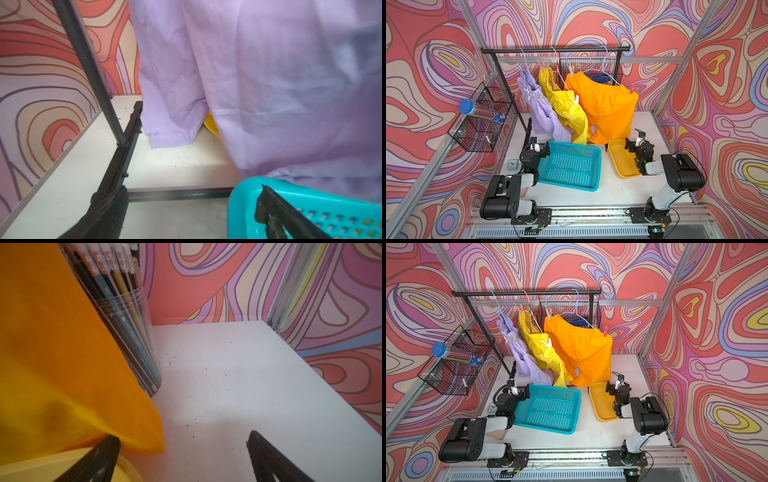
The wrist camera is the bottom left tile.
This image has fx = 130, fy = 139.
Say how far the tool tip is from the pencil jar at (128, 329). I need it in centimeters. 12.0 cm.
